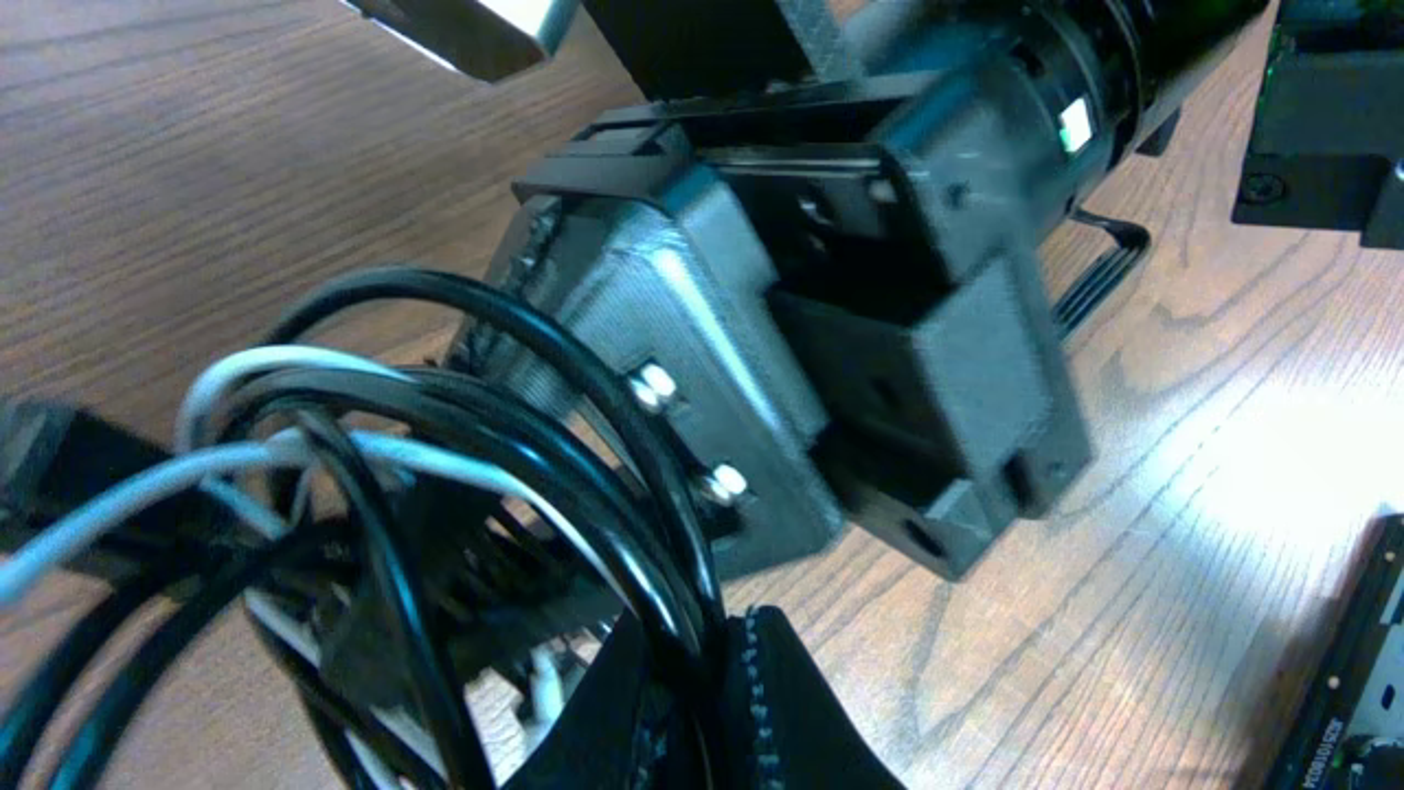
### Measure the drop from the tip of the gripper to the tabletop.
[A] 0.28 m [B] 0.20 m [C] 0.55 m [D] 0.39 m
[B] 0.20 m

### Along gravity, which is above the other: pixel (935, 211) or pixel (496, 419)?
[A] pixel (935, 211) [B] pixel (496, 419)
[A] pixel (935, 211)

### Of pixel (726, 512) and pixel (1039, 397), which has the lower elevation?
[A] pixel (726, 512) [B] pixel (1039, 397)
[A] pixel (726, 512)

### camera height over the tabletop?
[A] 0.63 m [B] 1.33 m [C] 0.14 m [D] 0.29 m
[D] 0.29 m

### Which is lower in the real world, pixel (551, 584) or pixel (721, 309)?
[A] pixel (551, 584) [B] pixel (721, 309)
[A] pixel (551, 584)

